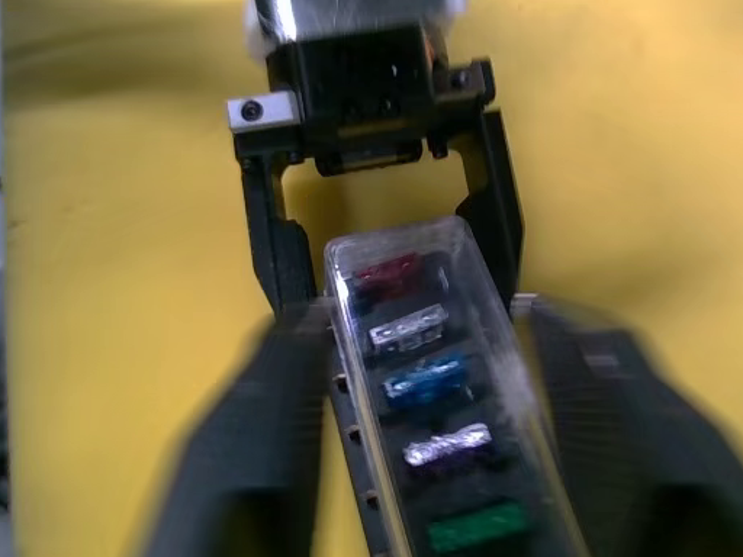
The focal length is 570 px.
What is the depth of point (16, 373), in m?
0.179
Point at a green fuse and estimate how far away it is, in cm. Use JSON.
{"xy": [463, 531], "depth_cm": 11.8}
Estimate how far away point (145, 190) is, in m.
0.211
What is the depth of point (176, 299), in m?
0.188
